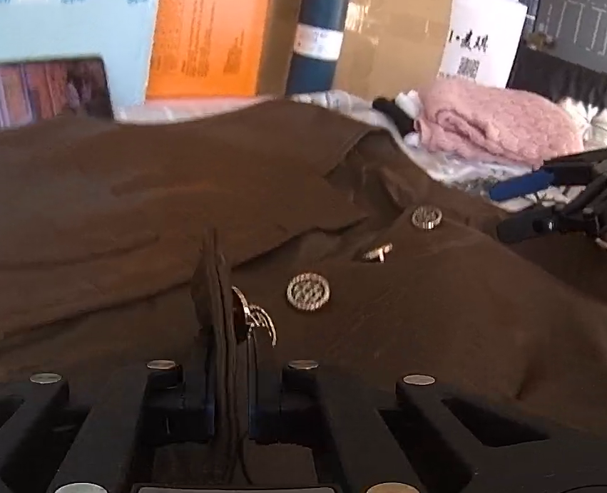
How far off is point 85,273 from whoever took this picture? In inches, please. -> Looks like 9.4 in.
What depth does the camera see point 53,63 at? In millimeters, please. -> Around 434 mm.
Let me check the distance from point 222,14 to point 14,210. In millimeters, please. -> About 480 mm apart.
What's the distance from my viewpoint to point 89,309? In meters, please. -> Depth: 0.217 m.
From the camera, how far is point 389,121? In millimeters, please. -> 647 mm.
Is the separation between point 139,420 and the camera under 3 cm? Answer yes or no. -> no
